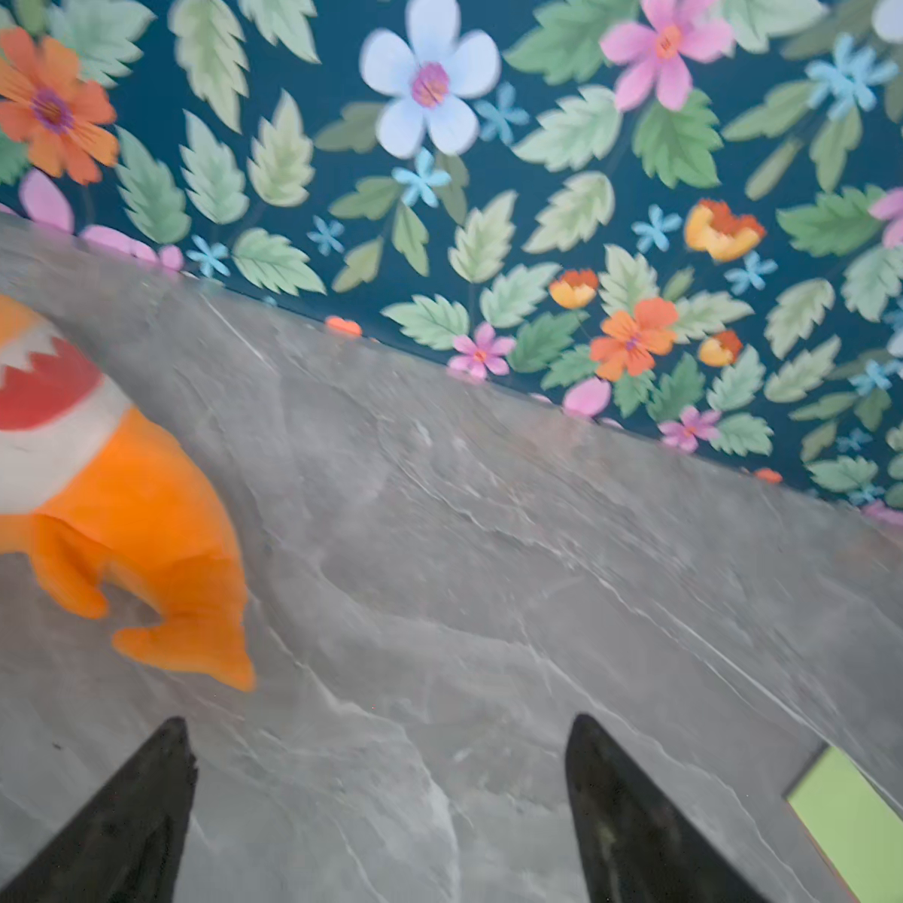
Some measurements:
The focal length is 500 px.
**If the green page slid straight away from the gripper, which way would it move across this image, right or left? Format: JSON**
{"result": "right"}

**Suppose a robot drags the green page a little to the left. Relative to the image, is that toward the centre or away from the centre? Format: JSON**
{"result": "toward the centre"}

